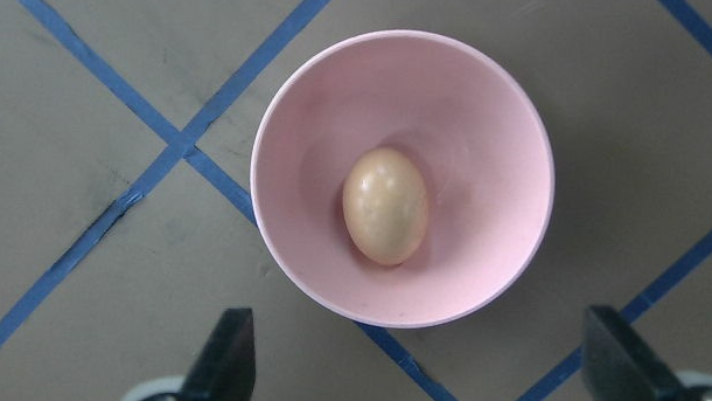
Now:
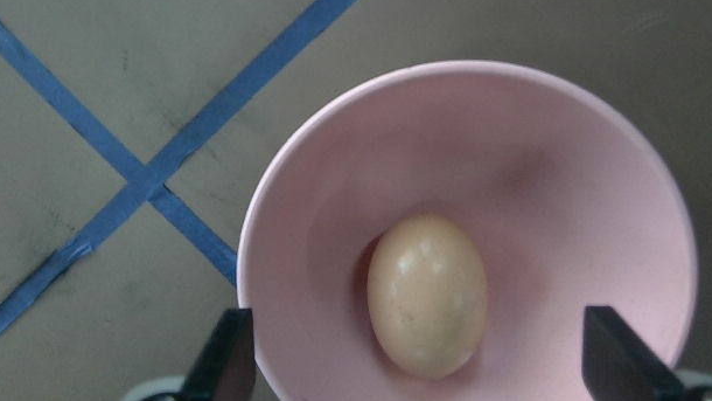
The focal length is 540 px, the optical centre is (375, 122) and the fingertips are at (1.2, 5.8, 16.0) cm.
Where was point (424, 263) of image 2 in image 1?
[380, 181]
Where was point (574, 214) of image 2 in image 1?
[484, 142]
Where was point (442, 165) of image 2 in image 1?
[391, 115]
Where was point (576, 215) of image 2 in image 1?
[485, 142]
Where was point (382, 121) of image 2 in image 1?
[342, 81]
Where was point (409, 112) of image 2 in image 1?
[360, 74]
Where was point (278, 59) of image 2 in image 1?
[273, 48]
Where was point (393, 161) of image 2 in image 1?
[356, 114]
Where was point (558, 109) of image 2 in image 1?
[460, 64]
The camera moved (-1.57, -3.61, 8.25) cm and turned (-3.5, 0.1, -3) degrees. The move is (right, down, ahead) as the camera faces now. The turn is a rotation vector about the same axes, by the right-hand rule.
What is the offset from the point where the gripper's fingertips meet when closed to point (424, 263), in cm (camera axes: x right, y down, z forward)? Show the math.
Match in image 1: (380, 181)
Lens distortion: small
With the camera's turn undone = (380, 181) rotated by (3.5, -0.1, 3) degrees = (377, 148)
Disparity in y = 148 - 263 = -115 px
Pixels from centre = 148 - 122 = 26 px
Depth = (focal length × move down - pixels from centre × move ahead) / disparity = (540 × (-3.61) - 26 × 8.25) / (-115) = (-1949.4 - 214.5) / (-115) = -2163.9 / (-115) = 18.8 cm
Right of the camera = (x - centre x) × depth / focal length = (424 - 375) × 18.8 / 540 = 1.7 cm
Down from the camera = (y - centre y) × depth / focal length = (263 - 122) × 18.8 / 540 = 4.9 cm
Offset = (right, down, depth) - fingertips = (1.7, 4.9, 18.8) - (1.2, 5.8, 16.0) = (0.5, -0.9, 2.8) cm
Would the fingertips close on that exact spot? no
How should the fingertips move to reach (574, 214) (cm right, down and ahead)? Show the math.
Match in image 1: (484, 142)
Lens distortion: small
With the camera's turn undone = (484, 142) rotated by (3.5, -0.1, 3) degrees = (483, 115)
Disparity in y = 115 - 214 = -99 px
Pixels from centre = 115 - 122 = -7 px
Depth = (focal length × move down - pixels from centre × move ahead) / disparity = (540 × (-3.61) - (-7) × 8.25) / (-99) = (-1949.4 - (-57.75)) / (-99) = -1891.65 / (-99) = 19.1 cm
Right of the camera = (x - centre x) × depth / focal length = (574 - 375) × 19.1 / 540 = 7.0 cm
Down from the camera = (y - centre y) × depth / focal length = (214 - 122) × 19.1 / 540 = 3.3 cm
Offset = (right, down, depth) - fingertips = (7.0, 3.3, 19.1) - (1.2, 5.8, 16.0) = (5.8, -2.5, 3.1) cm
Would the fingertips close on that exact spot? no
